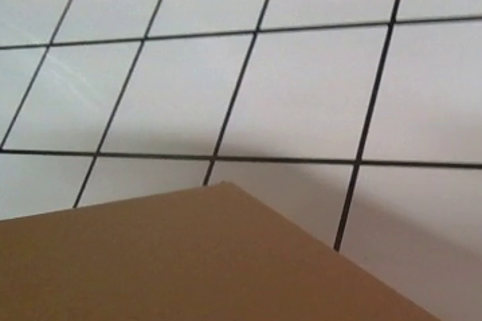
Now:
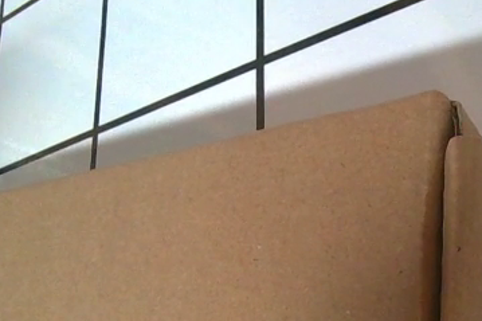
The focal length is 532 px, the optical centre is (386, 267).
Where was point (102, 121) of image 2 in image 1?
[366, 157]
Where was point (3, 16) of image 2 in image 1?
[259, 28]
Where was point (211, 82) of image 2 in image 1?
out of view
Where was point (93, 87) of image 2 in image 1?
[359, 126]
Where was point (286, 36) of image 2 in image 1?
out of view
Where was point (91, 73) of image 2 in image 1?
[359, 113]
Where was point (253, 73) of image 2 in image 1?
out of view
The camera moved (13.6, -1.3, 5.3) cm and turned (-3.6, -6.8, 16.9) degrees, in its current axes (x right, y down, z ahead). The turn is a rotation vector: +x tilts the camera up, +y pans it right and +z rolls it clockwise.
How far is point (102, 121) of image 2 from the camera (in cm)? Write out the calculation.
Match in image 1: (366, 157)
Lens distortion: small
Without the rotation = (366, 157) rotated by (3.6, 6.8, -16.9) degrees = (392, 124)
Disparity in x = 392 - 102 = 290 px
Pixels from centre = 392 - 386 = 6 px
Depth = (focal length × move right - pixels from centre × move ahead) / disparity = (532 × 13.6 - 6 × 5.3) / 290 = (7235.2 - 31.8) / 290 = 7203.4 / 290 = 24.8 cm
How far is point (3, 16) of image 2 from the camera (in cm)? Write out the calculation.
Match in image 1: (259, 28)
Lens distortion: too large to triangulate
Depth ≈ 31.4 cm
